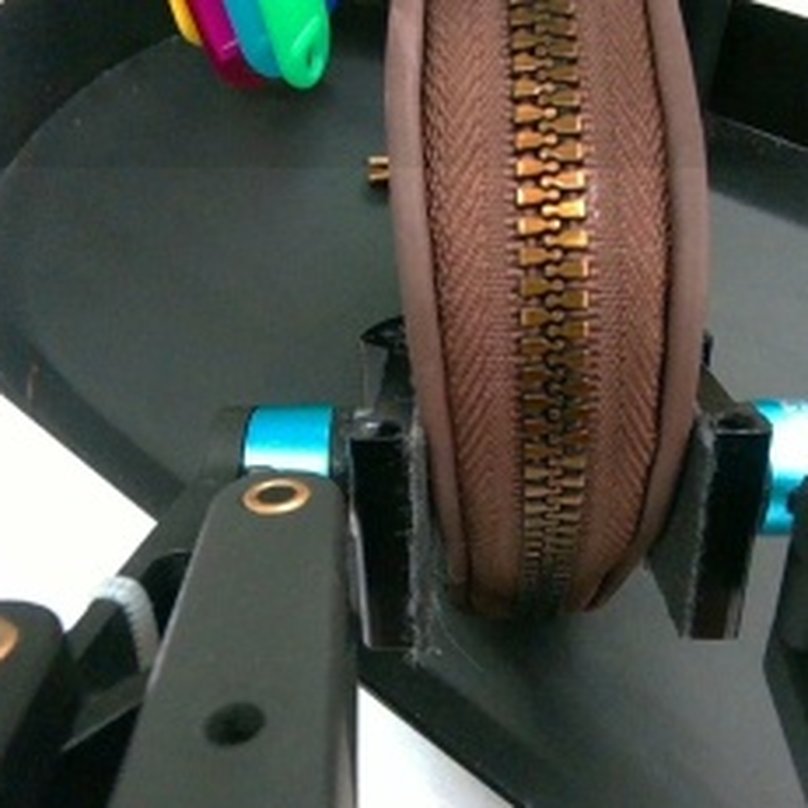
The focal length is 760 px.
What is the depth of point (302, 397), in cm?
15.5
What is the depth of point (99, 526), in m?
0.14
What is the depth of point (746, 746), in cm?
11.5
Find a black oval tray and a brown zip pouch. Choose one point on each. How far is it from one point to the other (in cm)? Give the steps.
Black oval tray: at (131, 218), depth ≈ 18.5 cm
Brown zip pouch: at (543, 113), depth ≈ 7.4 cm
Offset in the image plane ≈ 9.1 cm
Depth offset = 18.5 − 7.4 = 11.1 cm
Straight-line distance = √(offset in the image plane² + depth offset²) = √(9.1² + 11.1²) = 14.4 cm
